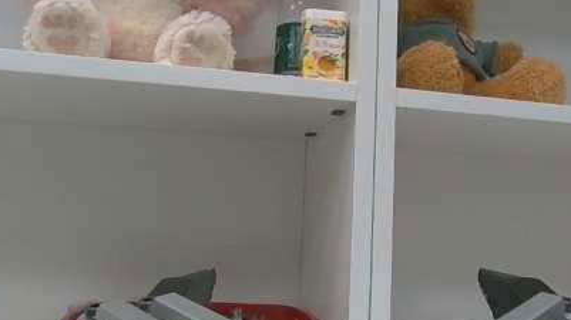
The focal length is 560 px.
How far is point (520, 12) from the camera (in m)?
0.835
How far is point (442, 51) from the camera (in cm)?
54.7
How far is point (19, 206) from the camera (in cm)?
65.5
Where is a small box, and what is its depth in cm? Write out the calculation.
Pixel: (325, 27)
Endpoints: (304, 44), (346, 44)
Size in pixels = 346 - 304 = 42 px
Actual size ~ 4.2 cm
Depth = focal length * actual size / size in pixels = 560 * 4.2 / 42 = 56.0 cm
